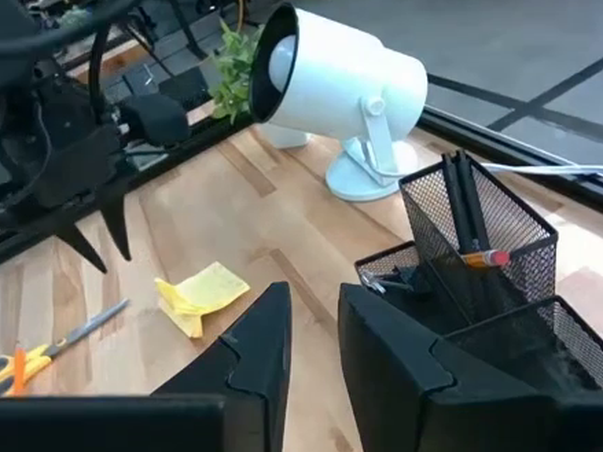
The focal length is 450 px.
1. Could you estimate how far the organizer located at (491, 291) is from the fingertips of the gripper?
Distance is 0.195 metres.
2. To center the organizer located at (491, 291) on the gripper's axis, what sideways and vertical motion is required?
You'd move 0.115 metres right and 0.073 metres down.
